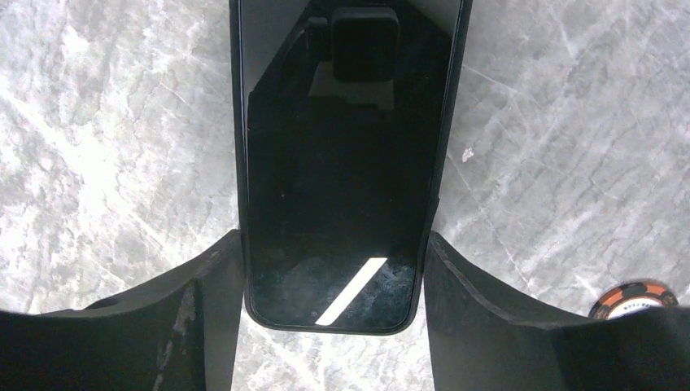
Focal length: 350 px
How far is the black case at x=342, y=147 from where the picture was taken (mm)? That's 121 mm.
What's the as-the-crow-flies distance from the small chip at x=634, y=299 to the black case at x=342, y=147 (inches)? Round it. roughly 6 in
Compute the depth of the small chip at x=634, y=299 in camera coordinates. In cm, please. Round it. 16 cm from the camera.
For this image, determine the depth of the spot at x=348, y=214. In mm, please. The camera is 130 mm from the spot at x=348, y=214.
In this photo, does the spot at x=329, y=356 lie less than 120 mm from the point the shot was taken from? No.
